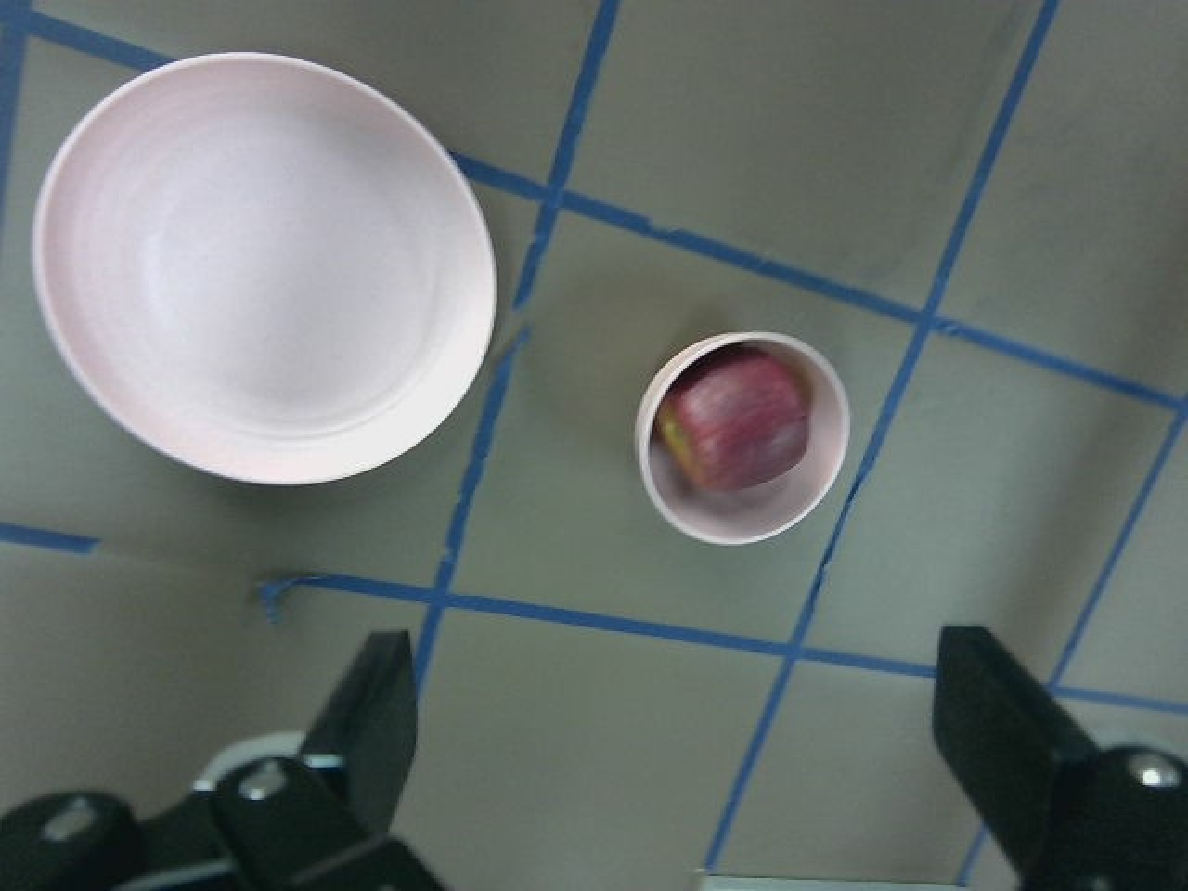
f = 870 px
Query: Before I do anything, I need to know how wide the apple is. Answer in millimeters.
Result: approximately 74 millimeters
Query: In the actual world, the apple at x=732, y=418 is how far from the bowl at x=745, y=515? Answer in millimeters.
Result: approximately 76 millimeters
